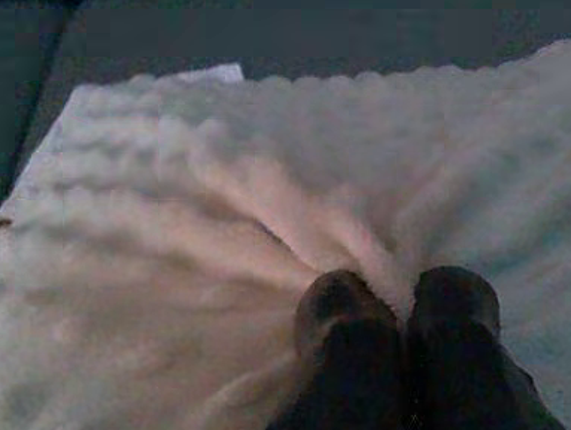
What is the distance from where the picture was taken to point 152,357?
0.103m

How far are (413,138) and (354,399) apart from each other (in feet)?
0.304

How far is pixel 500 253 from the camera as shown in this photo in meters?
0.108

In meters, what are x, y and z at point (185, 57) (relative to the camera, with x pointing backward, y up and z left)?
(-0.395, 0.096, 0.060)

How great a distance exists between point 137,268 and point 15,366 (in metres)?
0.027

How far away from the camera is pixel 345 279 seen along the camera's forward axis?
0.089 metres

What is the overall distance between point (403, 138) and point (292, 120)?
0.028 metres

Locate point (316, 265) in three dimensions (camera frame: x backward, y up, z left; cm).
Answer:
(-10.3, -0.9, -0.6)

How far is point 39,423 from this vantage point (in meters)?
0.093

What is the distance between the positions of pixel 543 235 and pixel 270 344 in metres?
0.055

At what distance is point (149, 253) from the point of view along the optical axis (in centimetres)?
12.2

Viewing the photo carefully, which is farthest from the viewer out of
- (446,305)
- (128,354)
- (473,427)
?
(128,354)

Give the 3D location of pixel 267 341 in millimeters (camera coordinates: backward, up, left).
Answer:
(-101, -21, 3)

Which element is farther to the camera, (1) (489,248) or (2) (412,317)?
(1) (489,248)

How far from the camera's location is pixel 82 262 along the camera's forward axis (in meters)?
0.124

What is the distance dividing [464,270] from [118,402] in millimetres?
57

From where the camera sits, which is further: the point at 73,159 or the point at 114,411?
the point at 73,159

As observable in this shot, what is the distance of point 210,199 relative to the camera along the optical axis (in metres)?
0.125

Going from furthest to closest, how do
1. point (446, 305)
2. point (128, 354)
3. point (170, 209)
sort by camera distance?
point (170, 209), point (128, 354), point (446, 305)

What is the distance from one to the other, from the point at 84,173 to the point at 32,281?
0.102 feet

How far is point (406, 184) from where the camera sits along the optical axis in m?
0.124

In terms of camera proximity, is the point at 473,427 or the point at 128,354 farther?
the point at 128,354

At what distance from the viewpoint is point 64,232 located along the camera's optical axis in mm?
133
